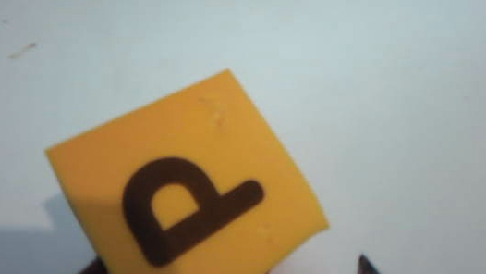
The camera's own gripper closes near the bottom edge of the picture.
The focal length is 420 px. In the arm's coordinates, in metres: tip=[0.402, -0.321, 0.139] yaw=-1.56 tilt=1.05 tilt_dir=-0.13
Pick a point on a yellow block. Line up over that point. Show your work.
Yellow block: pixel (187, 193)
Where the gripper would land: (231, 273)
Gap right in the image ~ -0.012 m
Gap up in the image ~ 0.016 m
Image right, in the arm's axes = (cos(yaw), sin(yaw)) = (cos(-1.56), sin(-1.56)) = (0.011, -1.000)
Image up, in the arm's axes = (-sin(yaw), cos(yaw)) = (1.000, 0.011)
Move = gap right * image right + gap up * image up = -0.012 * (0.011, -1.000) + 0.016 * (1.000, 0.011) = (0.016, 0.012) m
Target = tip + move = (0.402, -0.321) + (0.016, 0.012) = (0.418, -0.309) m
Distance to move = sqrt(0.016**2 + 0.012**2) = 0.02000 m
Lined up before the move (within 0.02 m)? 0.02000 >= 0.02, so no
